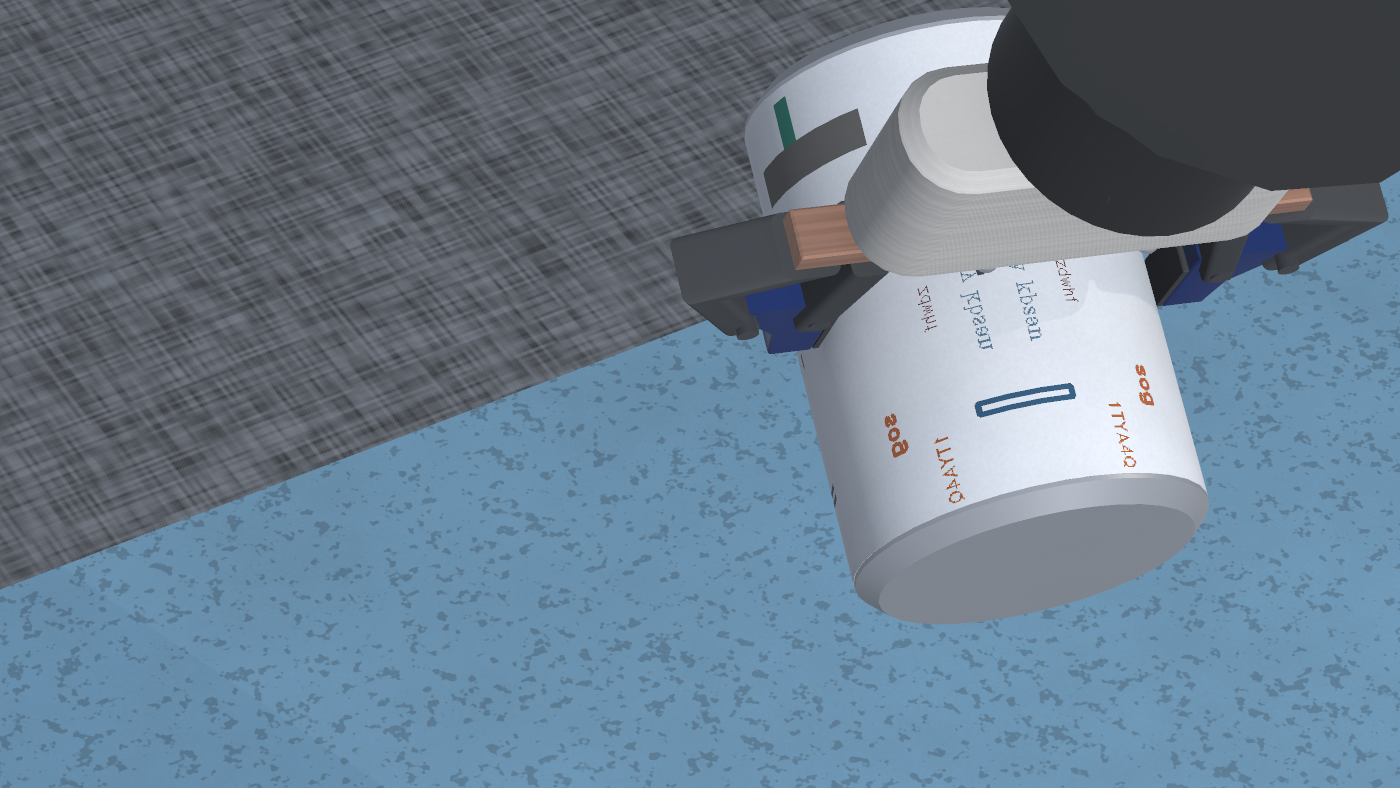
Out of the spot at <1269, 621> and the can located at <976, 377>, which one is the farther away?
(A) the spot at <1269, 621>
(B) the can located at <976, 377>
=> A
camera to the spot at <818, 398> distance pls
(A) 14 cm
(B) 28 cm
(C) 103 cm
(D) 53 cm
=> C
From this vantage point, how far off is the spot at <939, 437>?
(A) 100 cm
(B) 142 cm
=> A
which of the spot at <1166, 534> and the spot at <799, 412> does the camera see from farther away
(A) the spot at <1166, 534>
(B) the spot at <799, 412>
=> B
